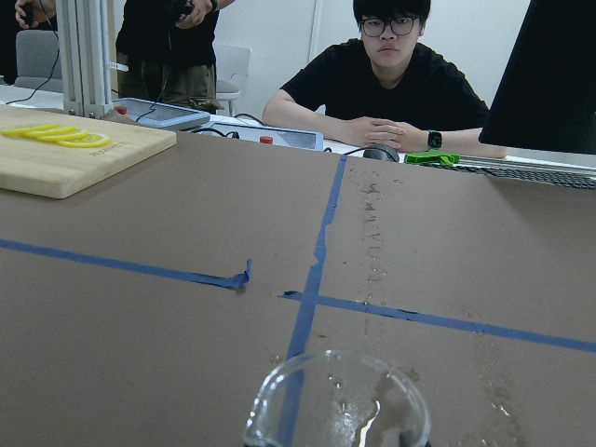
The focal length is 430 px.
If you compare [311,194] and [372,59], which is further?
[372,59]

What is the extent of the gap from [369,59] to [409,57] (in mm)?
111

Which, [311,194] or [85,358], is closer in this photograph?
[85,358]

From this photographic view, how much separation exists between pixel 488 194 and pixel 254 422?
463 millimetres

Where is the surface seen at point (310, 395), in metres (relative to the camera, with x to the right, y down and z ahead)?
(0.006, 0.085, 0.212)

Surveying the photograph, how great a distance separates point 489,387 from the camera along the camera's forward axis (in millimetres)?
230

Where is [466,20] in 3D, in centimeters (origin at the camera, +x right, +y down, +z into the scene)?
(86.8, -104.6, 223.6)

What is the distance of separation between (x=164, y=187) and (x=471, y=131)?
3.254 ft

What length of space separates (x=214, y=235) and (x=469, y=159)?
37.30 inches

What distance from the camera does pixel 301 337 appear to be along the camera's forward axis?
0.822 ft

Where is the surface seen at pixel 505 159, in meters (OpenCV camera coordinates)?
(0.581, -0.176, 1.214)

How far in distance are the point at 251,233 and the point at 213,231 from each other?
0.03 metres

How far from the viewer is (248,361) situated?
0.23 meters

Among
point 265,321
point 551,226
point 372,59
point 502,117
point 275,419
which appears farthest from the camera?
point 372,59

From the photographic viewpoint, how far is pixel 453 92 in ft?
4.01

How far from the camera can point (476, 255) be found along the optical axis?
0.38 meters

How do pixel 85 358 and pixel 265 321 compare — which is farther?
pixel 265 321

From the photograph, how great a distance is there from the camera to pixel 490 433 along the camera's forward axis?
0.20 meters

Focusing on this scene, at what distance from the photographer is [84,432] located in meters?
0.18

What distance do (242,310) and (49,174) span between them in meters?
0.25

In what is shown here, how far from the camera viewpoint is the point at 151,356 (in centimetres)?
22.4

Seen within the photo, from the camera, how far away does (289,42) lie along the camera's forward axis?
2.40 metres

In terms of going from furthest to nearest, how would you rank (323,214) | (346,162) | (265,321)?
(346,162) > (323,214) > (265,321)
